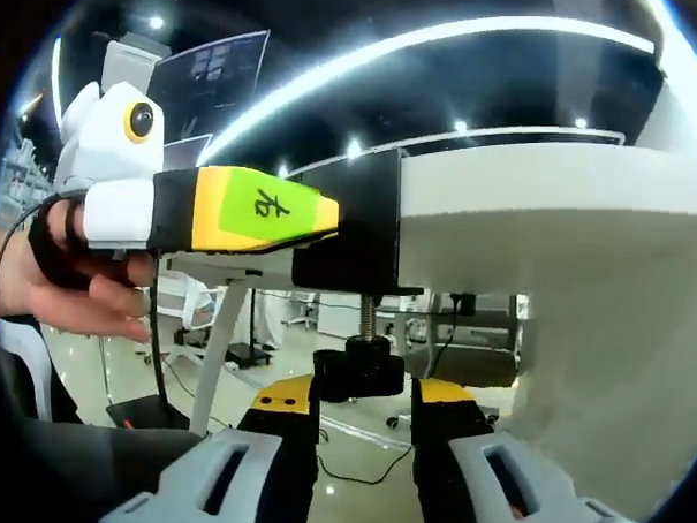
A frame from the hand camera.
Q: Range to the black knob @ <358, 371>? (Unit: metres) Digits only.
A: 0.100
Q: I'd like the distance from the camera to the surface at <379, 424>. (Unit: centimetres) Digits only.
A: 103.5
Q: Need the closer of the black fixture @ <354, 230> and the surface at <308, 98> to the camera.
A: black fixture @ <354, 230>
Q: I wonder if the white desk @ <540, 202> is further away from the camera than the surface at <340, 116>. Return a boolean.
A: False
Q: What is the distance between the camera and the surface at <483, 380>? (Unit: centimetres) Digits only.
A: 74.4
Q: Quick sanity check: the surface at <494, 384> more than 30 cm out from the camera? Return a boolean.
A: True
